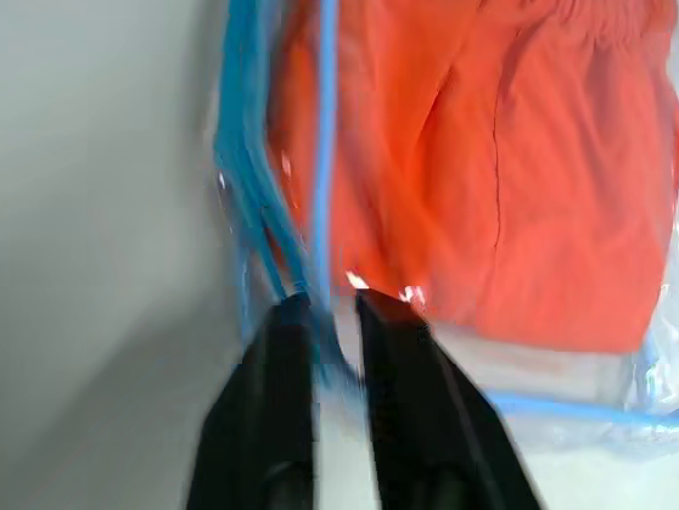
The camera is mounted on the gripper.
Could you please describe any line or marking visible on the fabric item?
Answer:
A thin, dark seam-like line runs down the fabric, with gathered folds near the top.
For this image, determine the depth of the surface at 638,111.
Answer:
0.169 m
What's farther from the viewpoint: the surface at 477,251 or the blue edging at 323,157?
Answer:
the surface at 477,251
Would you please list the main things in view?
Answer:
Orange-red fabric, clear plastic with blue edging, dark gripper fingers, pale surface
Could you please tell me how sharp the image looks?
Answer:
The image is rather soft and blurry, especially around the gripper fingers.
